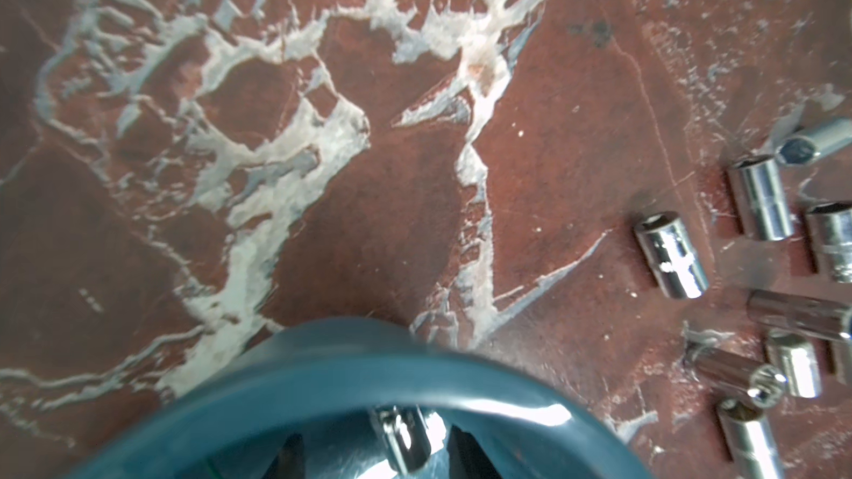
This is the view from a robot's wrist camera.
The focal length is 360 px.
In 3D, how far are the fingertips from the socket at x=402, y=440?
0.7 centimetres
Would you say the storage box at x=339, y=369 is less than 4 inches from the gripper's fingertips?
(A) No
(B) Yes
(B) Yes
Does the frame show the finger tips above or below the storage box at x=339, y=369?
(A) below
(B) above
(A) below
